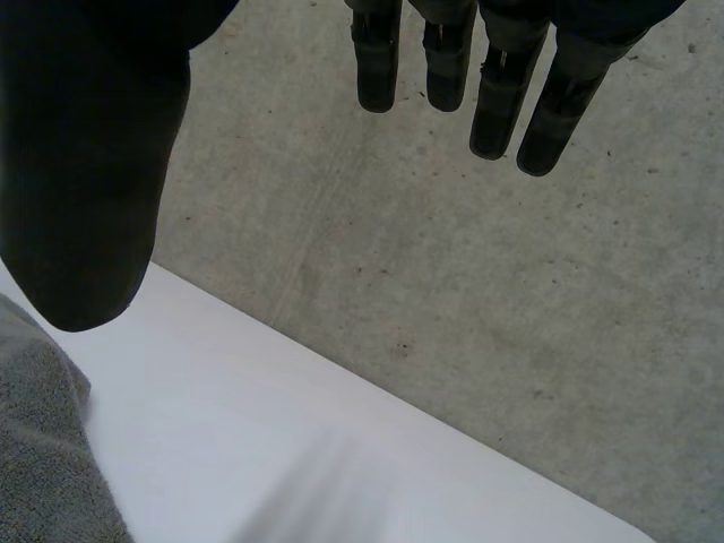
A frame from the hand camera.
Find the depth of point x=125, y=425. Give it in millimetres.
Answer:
I'd estimate 394 mm.
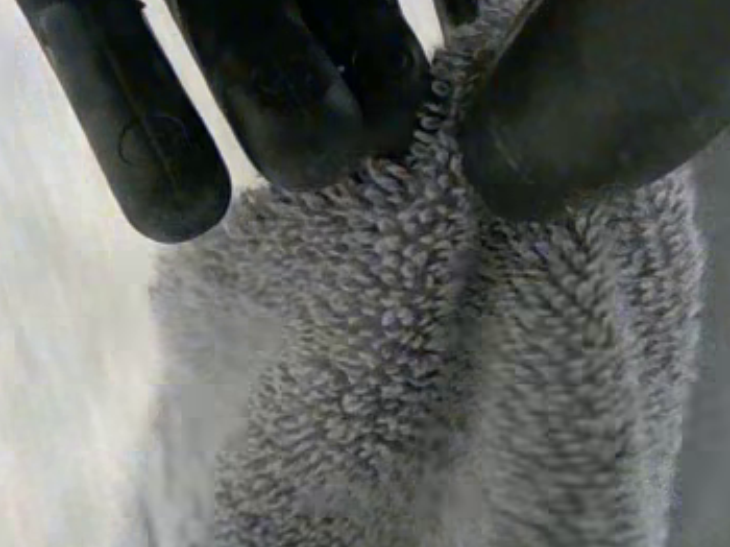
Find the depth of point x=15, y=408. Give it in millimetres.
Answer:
I'd estimate 536 mm.
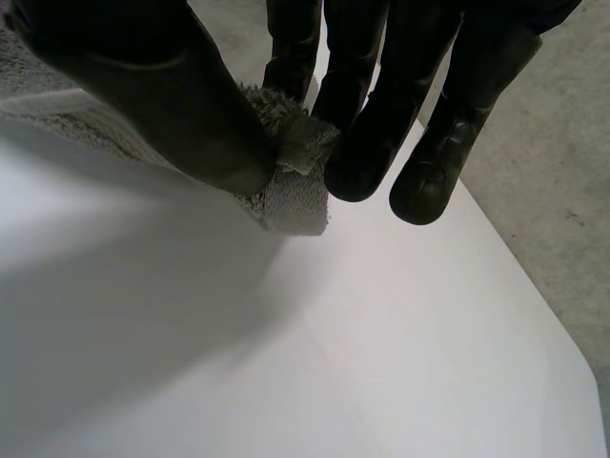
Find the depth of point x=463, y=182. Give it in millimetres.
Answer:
I'd estimate 666 mm.
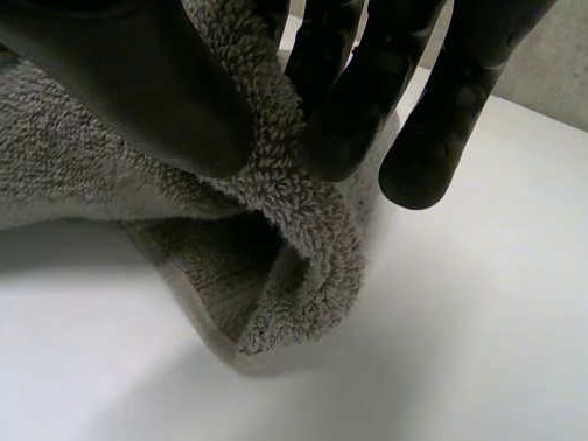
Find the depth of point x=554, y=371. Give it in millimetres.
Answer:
I'd estimate 220 mm.
